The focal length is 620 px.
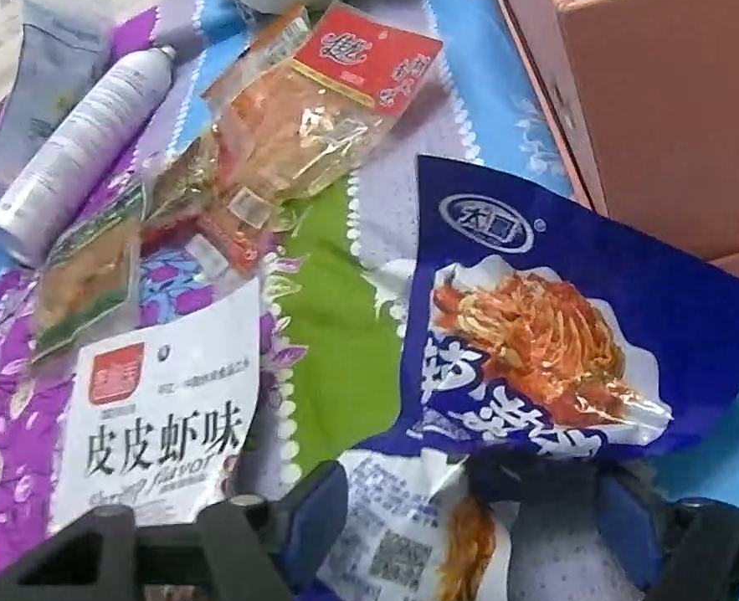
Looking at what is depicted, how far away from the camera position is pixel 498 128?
283mm

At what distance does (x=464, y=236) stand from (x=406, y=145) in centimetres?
16.7

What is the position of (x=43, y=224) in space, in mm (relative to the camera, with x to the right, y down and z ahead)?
(-249, -58, 423)

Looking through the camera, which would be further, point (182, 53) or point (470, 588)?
point (182, 53)

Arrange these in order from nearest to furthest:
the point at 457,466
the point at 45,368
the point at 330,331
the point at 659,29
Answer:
the point at 659,29
the point at 457,466
the point at 330,331
the point at 45,368

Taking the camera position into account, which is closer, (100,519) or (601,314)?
(100,519)

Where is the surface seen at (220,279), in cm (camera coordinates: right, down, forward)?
(-7.4, -1.0, 30.4)

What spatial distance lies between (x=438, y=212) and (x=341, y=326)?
10.5cm

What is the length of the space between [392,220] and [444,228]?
0.406 ft

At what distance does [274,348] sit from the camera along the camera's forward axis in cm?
25.3

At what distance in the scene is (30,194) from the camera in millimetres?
417

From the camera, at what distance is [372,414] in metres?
0.216

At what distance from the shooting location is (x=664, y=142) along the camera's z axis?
131 millimetres

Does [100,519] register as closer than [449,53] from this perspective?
Yes

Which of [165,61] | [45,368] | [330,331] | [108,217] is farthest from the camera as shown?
[165,61]

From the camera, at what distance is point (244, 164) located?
13.49 inches

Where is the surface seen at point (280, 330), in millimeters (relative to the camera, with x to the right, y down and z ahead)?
(-37, 12, 259)

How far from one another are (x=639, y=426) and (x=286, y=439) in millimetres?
133

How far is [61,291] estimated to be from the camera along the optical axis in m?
0.365

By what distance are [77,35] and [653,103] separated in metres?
0.520

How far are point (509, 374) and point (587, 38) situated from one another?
0.078m

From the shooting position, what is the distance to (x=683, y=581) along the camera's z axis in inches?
2.49

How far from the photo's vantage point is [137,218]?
0.369 m
